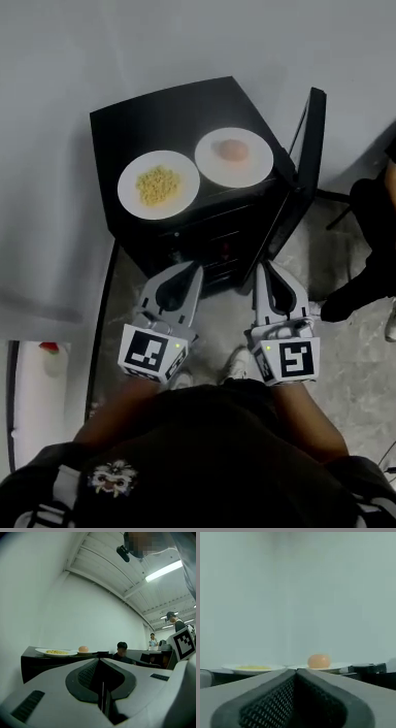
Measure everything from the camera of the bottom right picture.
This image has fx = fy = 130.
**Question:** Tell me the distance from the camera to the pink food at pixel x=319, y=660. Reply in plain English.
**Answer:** Depth: 329 millimetres.

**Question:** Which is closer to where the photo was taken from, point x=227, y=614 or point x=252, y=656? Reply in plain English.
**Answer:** Point x=227, y=614, I think.

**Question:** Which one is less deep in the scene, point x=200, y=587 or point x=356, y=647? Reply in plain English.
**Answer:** It looks like point x=200, y=587 is nearer.

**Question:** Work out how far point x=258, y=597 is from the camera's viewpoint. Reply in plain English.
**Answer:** It's about 1026 millimetres away.

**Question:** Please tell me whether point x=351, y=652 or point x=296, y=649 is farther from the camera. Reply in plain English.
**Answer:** Point x=296, y=649 sits farther back.

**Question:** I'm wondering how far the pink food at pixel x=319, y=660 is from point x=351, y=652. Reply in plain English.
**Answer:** Around 629 millimetres.

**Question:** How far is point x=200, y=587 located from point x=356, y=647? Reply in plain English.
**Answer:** I'd say 1014 millimetres.

